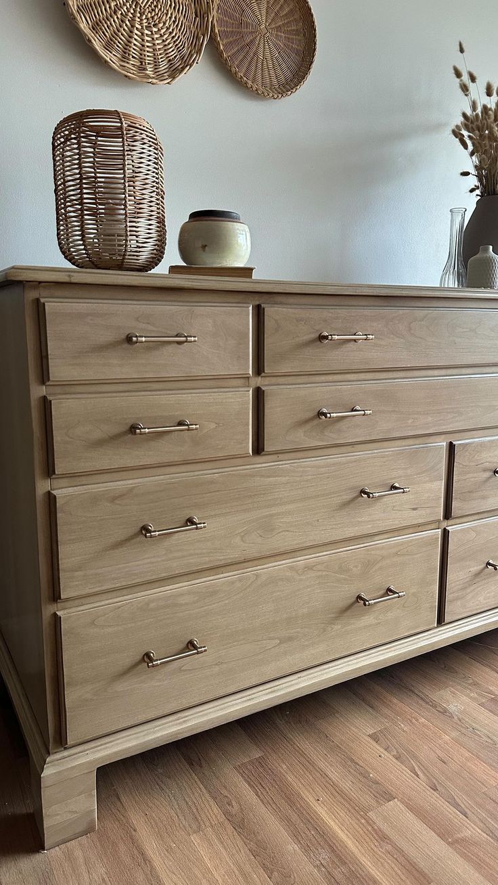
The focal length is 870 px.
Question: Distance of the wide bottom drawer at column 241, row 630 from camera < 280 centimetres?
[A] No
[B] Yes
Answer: B

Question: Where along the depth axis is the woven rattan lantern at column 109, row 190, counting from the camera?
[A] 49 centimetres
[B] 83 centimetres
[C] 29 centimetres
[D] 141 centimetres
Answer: D

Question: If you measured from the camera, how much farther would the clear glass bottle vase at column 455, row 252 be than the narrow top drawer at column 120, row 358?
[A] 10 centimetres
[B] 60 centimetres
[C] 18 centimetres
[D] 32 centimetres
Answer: B

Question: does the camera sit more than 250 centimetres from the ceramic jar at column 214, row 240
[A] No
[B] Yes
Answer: A

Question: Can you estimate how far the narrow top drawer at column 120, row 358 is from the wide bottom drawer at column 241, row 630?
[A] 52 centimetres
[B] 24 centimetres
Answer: A

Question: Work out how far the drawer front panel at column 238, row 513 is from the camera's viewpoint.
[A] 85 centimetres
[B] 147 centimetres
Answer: B

